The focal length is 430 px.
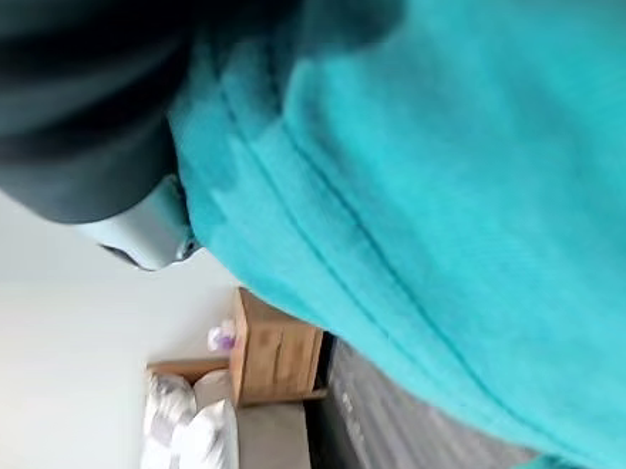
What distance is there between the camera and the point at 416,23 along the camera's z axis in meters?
0.076

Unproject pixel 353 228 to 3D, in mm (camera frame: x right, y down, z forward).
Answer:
(7, -1, 76)

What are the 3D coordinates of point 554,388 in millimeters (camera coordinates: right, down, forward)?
(38, 24, 72)

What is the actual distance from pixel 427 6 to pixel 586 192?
41 mm

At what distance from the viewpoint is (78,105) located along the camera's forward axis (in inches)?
2.72

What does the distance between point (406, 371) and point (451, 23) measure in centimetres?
6.4

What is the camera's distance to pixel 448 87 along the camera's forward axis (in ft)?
0.261

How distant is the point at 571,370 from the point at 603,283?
0.66 inches

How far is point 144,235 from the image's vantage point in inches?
3.61

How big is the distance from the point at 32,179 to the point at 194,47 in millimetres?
39

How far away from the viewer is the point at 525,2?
69 millimetres

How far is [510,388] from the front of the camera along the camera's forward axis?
0.075m

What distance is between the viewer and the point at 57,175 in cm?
7.7

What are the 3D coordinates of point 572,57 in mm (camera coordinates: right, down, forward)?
(36, -25, 61)

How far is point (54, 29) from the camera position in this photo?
59 mm

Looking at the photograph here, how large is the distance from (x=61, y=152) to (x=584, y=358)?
0.098 m

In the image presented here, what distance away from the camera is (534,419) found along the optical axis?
74mm
